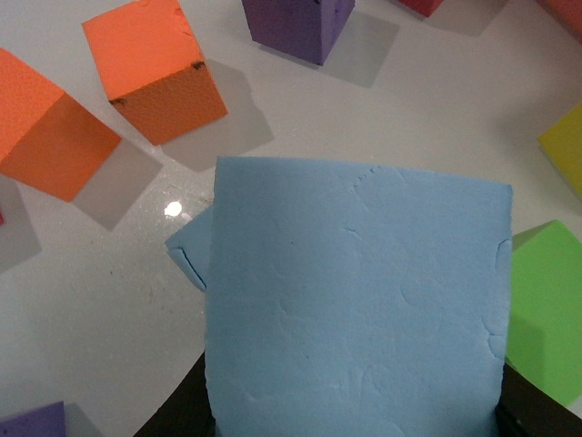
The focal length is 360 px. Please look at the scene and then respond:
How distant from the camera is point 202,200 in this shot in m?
0.250

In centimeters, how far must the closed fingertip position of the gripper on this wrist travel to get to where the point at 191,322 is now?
15.3

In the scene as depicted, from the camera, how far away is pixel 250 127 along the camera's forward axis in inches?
10.22

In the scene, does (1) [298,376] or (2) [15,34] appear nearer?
(1) [298,376]

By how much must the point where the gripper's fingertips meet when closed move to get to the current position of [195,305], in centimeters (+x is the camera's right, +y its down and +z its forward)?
(-7.0, 3.1, 13.1)

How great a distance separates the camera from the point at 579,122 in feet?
0.662

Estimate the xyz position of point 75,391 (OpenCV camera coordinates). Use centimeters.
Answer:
(-13.4, 10.5, 22.5)

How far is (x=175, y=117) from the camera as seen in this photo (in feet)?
0.776

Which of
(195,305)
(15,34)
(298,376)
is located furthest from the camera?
(15,34)

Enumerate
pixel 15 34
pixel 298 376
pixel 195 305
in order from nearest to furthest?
pixel 298 376 < pixel 195 305 < pixel 15 34

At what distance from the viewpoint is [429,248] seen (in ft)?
0.213

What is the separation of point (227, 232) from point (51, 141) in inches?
7.95

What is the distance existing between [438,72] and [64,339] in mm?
315

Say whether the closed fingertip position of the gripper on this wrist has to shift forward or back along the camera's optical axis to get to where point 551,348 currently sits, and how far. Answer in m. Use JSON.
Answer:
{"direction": "forward", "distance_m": 0.051}

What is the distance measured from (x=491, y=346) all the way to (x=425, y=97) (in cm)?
22.9

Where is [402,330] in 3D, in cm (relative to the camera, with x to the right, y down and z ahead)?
(2.0, 1.9, 6.4)

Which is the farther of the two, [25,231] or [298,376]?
[25,231]

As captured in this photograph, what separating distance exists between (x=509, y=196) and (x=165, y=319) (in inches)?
8.49

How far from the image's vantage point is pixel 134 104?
8.19 inches

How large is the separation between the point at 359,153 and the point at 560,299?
142mm

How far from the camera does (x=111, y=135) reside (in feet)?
0.823

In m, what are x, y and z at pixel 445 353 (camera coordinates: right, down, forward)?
(0.027, 0.023, 0.064)

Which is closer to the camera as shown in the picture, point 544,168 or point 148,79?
point 148,79

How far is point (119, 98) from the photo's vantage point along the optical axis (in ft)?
0.655

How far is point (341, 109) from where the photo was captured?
258 mm

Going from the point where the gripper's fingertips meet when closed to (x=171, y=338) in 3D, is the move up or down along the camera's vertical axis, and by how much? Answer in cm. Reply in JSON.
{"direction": "down", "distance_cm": 5.1}

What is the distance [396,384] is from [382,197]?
3.3cm
